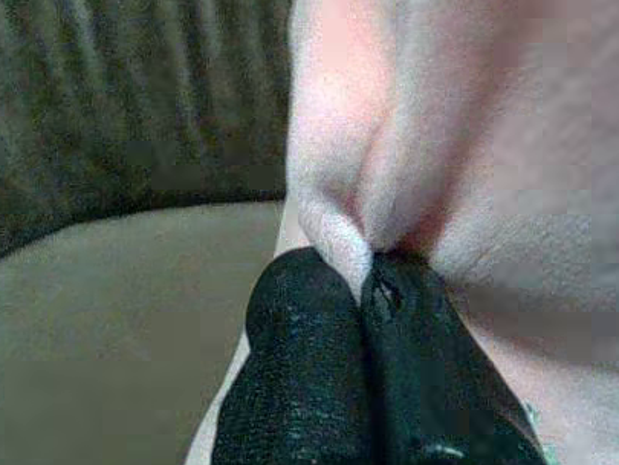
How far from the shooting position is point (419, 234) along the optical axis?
81mm

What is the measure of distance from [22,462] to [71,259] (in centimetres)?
18.6

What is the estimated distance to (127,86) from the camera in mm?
488

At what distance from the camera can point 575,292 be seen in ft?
0.257

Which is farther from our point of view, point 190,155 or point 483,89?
point 190,155

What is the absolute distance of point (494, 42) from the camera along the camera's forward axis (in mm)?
65

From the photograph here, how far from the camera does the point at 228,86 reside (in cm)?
50.0

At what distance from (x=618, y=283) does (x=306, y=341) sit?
39 mm

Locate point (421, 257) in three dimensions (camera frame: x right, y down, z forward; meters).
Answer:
(0.014, 0.003, 0.081)

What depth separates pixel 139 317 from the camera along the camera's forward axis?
45.8cm

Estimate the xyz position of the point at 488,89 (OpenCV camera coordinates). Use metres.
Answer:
(0.020, -0.016, 0.069)

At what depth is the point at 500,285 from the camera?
0.265 ft

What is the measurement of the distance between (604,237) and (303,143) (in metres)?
0.039

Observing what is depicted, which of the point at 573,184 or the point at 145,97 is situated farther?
the point at 145,97

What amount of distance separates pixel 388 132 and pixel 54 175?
49.3 centimetres

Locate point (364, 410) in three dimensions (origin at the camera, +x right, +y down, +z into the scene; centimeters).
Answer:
(0.6, 1.8, 6.4)

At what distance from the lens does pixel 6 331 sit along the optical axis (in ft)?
1.497

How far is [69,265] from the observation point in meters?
0.508

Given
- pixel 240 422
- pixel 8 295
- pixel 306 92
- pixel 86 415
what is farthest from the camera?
pixel 8 295

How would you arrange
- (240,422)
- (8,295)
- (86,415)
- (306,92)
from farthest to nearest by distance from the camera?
(8,295), (86,415), (306,92), (240,422)

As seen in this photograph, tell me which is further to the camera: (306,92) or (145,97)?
(145,97)
